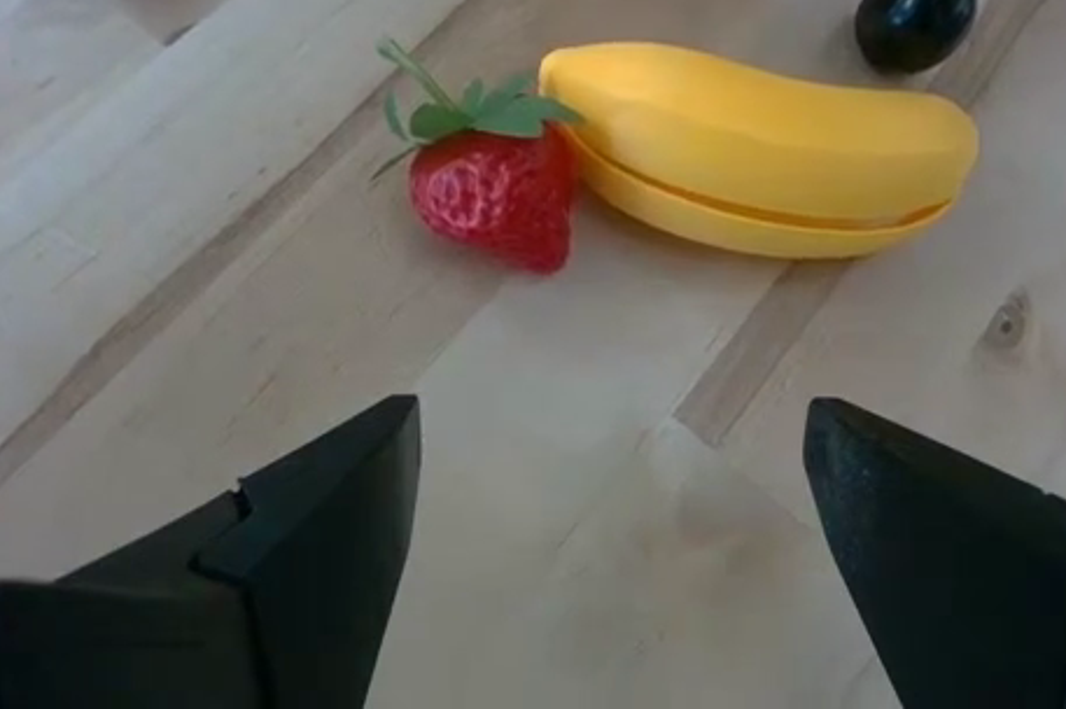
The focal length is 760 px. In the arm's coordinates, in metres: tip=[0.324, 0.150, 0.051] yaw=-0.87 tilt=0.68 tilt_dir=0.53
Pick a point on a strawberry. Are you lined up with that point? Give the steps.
Strawberry: pixel (491, 185)
Spot straight below the gripper: (568, 461)
Error right in the picture ≈ -0.019 m
Error up in the picture ≈ 0.045 m
Picture right, in the arm's axes = (cos(yaw), sin(yaw)) = (cos(-0.87), sin(-0.87)) = (0.645, -0.764)
Picture up, in the arm's axes = (-sin(yaw), cos(yaw)) = (0.764, 0.645)
Move = error right · picture right + error up · picture up = -0.019 · (0.645, -0.764) + 0.045 · (0.764, 0.645) = (0.022, 0.044) m
New position = tip + move = (0.324, 0.150) + (0.022, 0.044) = (0.346, 0.194) m
Length of the move = √(0.022² + 0.044²) = 0.049 m
Lined up (within 0.02 m)? 0.049 ≥ 0.02, so no
